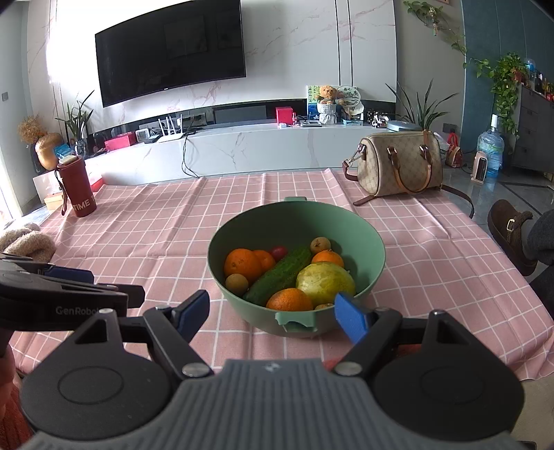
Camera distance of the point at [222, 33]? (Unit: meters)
approximately 1.37 m
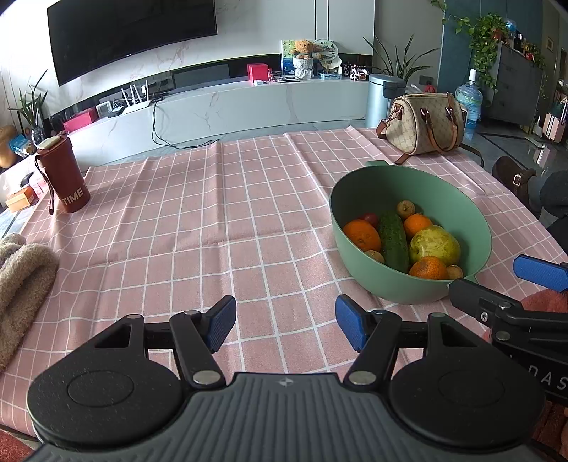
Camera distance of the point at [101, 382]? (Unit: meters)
approximately 0.05 m
